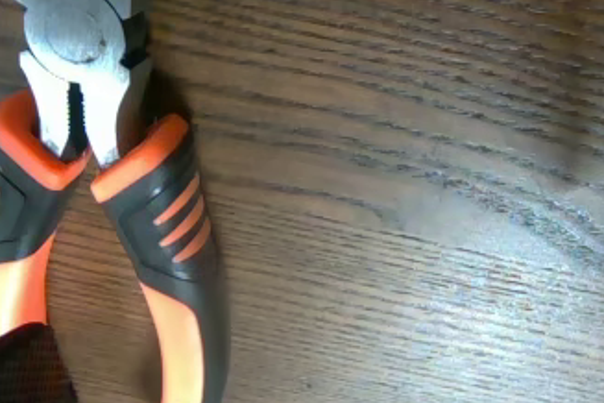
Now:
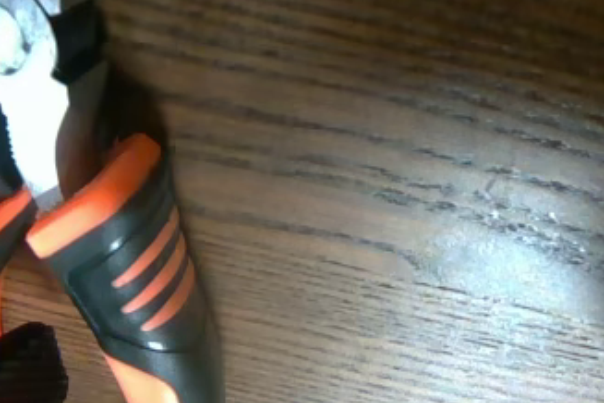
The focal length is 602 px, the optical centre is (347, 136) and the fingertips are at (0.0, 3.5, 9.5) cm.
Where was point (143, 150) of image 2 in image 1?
[177, 123]
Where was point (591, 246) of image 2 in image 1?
[513, 197]
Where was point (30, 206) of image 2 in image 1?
[90, 166]
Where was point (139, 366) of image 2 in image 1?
[168, 293]
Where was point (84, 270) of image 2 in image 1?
[131, 212]
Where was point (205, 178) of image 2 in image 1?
[220, 149]
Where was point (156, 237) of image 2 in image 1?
[185, 188]
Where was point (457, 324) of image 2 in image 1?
[414, 267]
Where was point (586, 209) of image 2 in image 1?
[506, 167]
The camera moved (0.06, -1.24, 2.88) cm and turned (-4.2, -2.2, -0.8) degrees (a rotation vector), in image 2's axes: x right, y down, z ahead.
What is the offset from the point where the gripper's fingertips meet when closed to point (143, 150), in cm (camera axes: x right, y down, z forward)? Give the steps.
Match in image 1: (177, 123)
Lens distortion: small
Without the rotation = (177, 123) rotated by (4.2, 2.2, 0.8) degrees = (202, 77)
Shift in y = 77 - 150 = -73 px
Pixels from centre = 77 - 136 = -59 px
Depth = (focal length * move down - pixels from centre * move ahead) / shift = (602 * (-1.24) - (-59) * 2.88) / (-73) = (-746.48 - (-169.92)) / (-73) = -576.56 / (-73) = 7.9 cm
Right of the camera = (x - centre x) * depth / focal length = (143 - 347) * 7.9 / 602 = -2.7 cm
Down from the camera = (y - centre y) * depth / focal length = (150 - 136) * 7.9 / 602 = 0.2 cm
Offset = (right, down, depth) - fingertips = (-2.7, 0.2, 7.9) - (0.0, 3.5, 9.5) = (-2.7, -3.3, -1.6) cm
Would closing now pinch that exact spot? no
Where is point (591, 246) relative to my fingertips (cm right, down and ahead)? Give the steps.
Match in image 1: (513, 197)
Lens distortion: small
Without the rotation = (513, 197) rotated by (4.2, 2.2, 0.8) degrees = (537, 156)
Shift in y = 156 - 246 = -90 px
Pixels from centre = 156 - 136 = 20 px
Depth = (focal length * move down - pixels from centre * move ahead) / shift = (602 * (-1.24) - 20 * 2.88) / (-90) = (-746.48 - 57.6) / (-90) = -804.08 / (-90) = 8.9 cm
Right of the camera = (x - centre x) * depth / focal length = (591 - 347) * 8.9 / 602 = 3.6 cm
Down from the camera = (y - centre y) * depth / focal length = (246 - 136) * 8.9 / 602 = 1.6 cm
Offset = (right, down, depth) - fingertips = (3.6, 1.6, 8.9) - (0.0, 3.5, 9.5) = (3.6, -1.9, -0.6) cm
Would closing now pinch that exact spot? no
